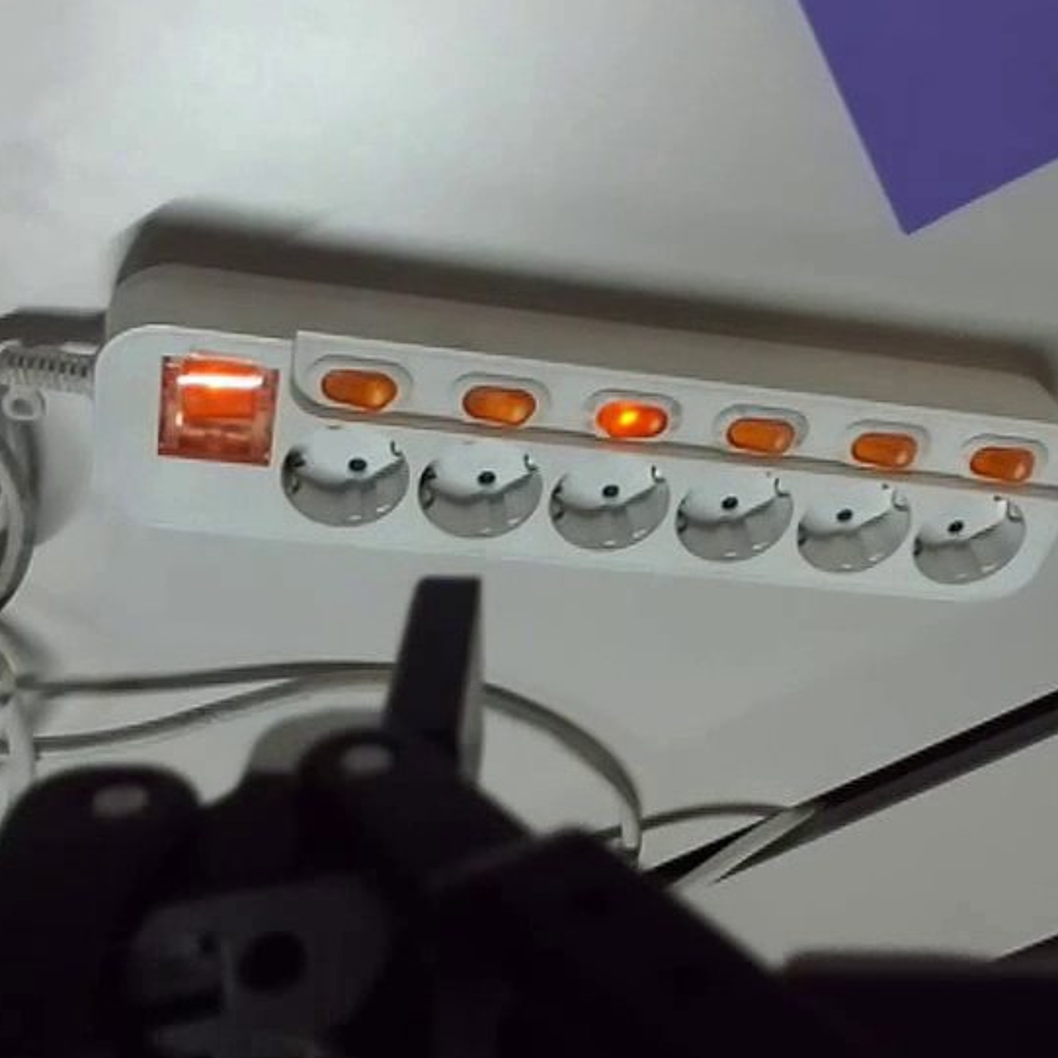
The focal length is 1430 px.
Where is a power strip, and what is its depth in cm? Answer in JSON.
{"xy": [325, 412], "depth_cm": 42.6}
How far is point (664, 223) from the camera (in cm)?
44.3
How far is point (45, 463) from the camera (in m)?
0.47
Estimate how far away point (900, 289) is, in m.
0.47
